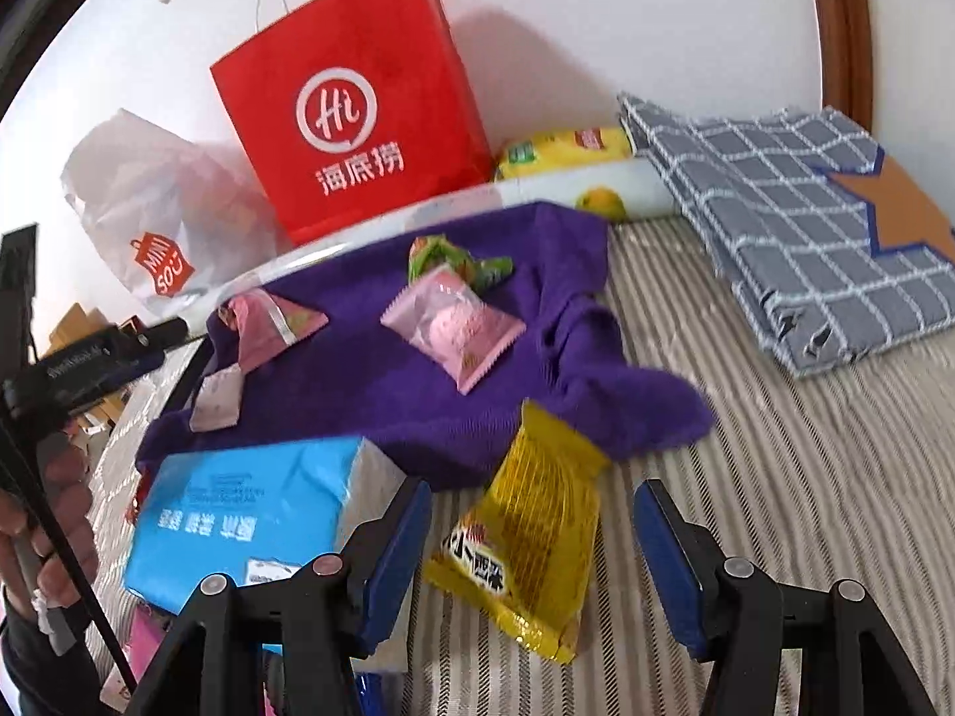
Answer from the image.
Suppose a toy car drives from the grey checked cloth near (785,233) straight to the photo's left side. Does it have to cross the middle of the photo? yes
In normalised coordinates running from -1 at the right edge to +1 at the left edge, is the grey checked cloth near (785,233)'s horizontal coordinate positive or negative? negative
